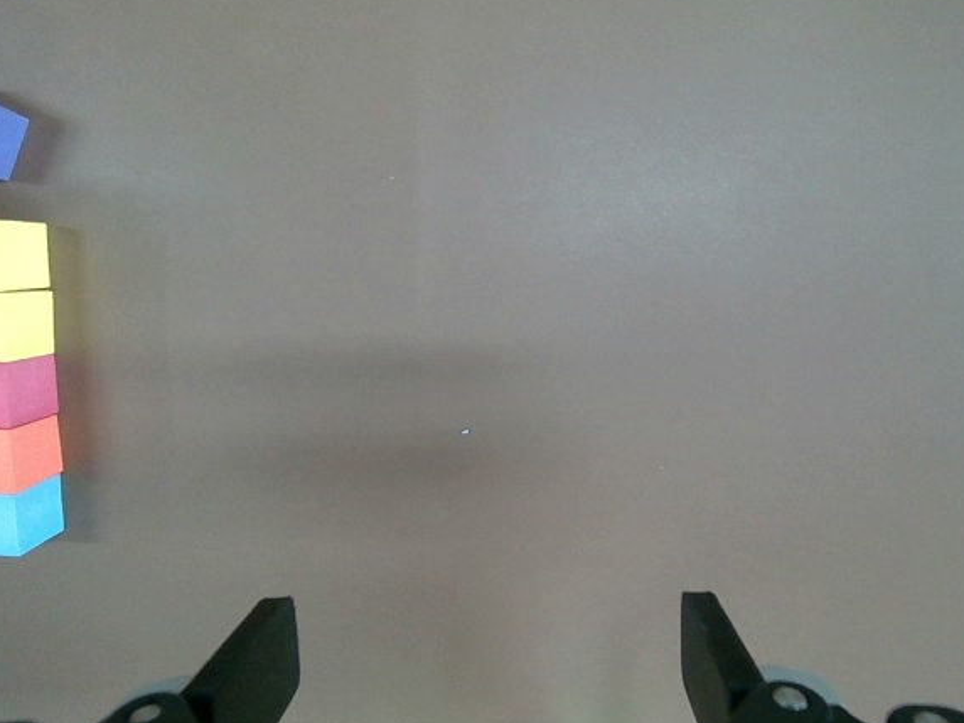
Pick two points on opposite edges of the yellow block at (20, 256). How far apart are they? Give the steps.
Physical size ≈ 6.0 cm
Opposite edges: (20, 221), (20, 289)
Size in the image = 289 - 221 = 68 px
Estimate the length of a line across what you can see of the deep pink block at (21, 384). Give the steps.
Physical size ≈ 5.7 cm
Opposite edges: (20, 361), (25, 424)
Size in the image = √((25 - 20)² + (424 - 361)²) = 63 px
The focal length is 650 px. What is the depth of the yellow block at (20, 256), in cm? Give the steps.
Depth = focal length × physical size / size in the image = 650 × 6.0 / 68 = 57.4 cm
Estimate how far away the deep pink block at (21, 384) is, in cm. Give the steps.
Depth = focal length × physical size / size in the image = 650 × 5.7 / 63 = 58.8 cm
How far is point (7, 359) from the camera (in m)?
0.57
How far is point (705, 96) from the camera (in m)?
0.58
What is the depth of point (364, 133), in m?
0.59
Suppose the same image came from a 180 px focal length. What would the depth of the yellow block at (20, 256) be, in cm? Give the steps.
Depth = focal length × physical size / size in the image = 180 × 6.0 / 68 = 15.9 cm
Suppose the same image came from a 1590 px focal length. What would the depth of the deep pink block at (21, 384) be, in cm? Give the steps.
Depth = focal length × physical size / size in the image = 1590 × 5.7 / 63 = 143.9 cm
